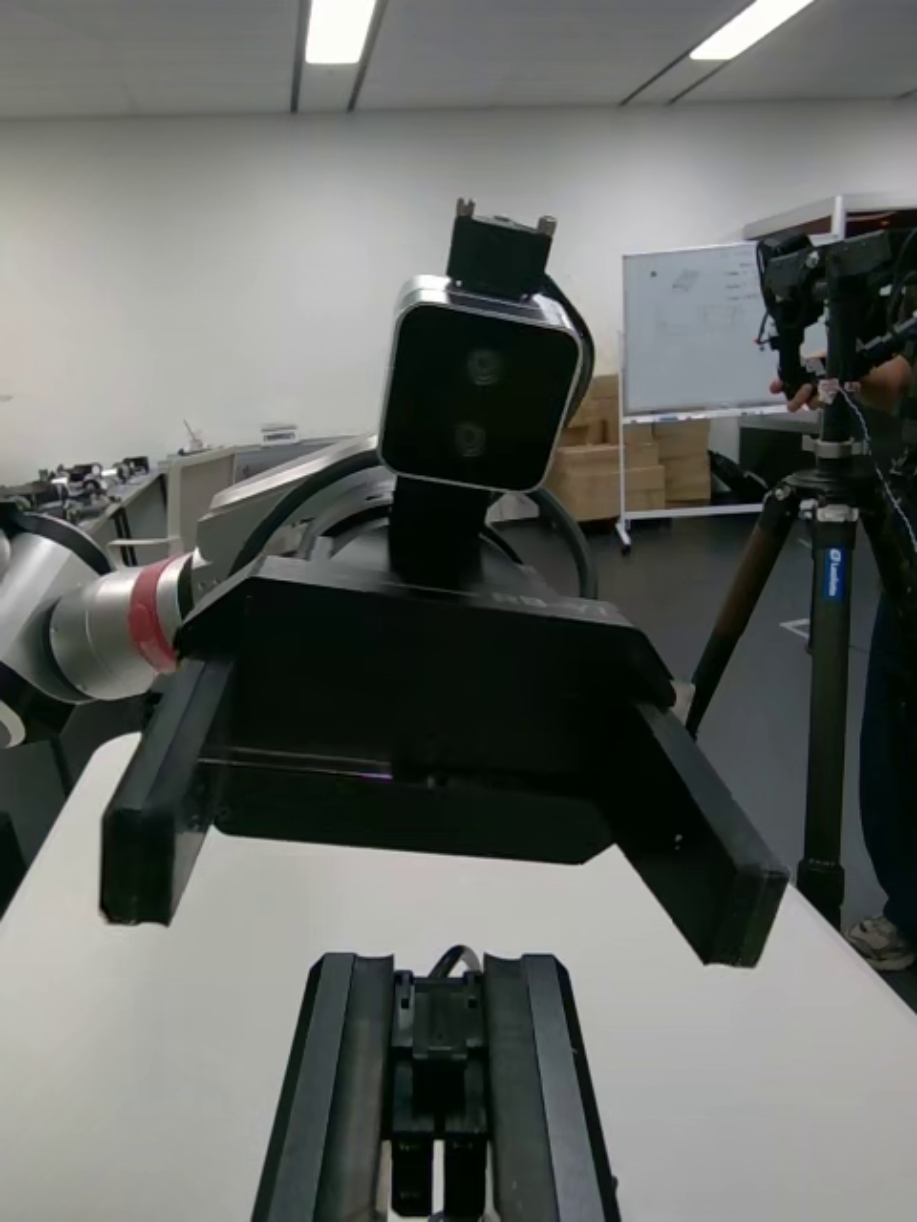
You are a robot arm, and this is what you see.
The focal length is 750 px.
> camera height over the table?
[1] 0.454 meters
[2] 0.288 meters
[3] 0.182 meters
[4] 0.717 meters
1
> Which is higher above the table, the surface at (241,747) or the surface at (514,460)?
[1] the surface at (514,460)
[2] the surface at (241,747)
1
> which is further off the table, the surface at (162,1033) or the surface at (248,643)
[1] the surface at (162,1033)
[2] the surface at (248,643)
2
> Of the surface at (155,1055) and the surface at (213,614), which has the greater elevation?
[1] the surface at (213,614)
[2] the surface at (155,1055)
1
